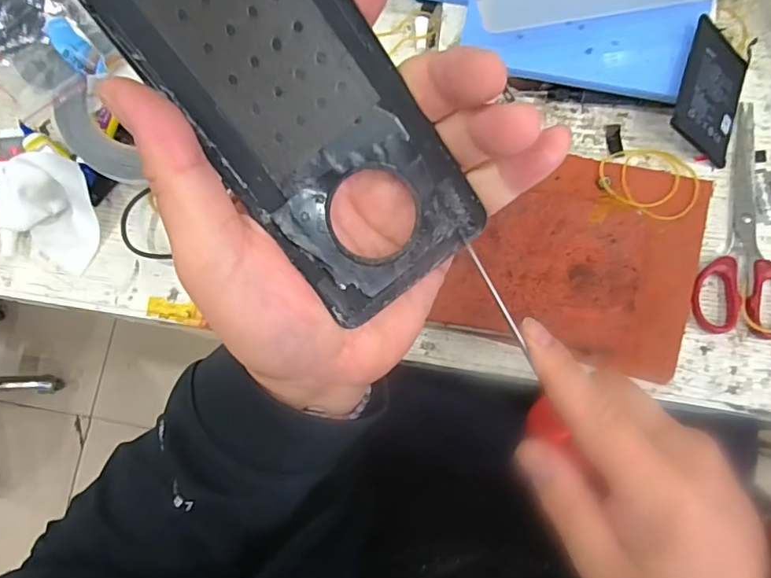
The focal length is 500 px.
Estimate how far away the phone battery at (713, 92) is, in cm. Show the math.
Opposite edges: (703, 15), (718, 169)
True span ≈ 10.9 cm
Span in the image = sqrt((718 - 703)^2 + (169 - 15)^2) = 155 px
Distance from the camera = focal length * true span / span in the image = 500 * 10.9 / 155 = 35.2 cm
